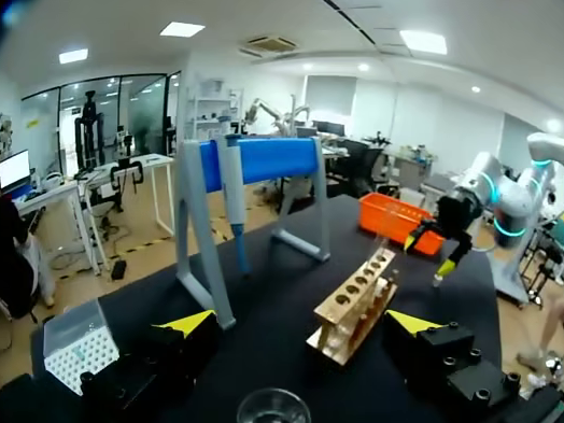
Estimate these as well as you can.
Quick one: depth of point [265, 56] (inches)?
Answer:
168.5 inches.
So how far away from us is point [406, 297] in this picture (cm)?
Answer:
41.1 centimetres.
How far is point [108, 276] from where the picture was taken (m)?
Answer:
1.355 metres.
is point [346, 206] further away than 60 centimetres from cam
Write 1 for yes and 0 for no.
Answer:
1
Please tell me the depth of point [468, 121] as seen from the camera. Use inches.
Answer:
132.1 inches.
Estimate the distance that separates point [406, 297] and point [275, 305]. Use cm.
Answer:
28.0 centimetres.
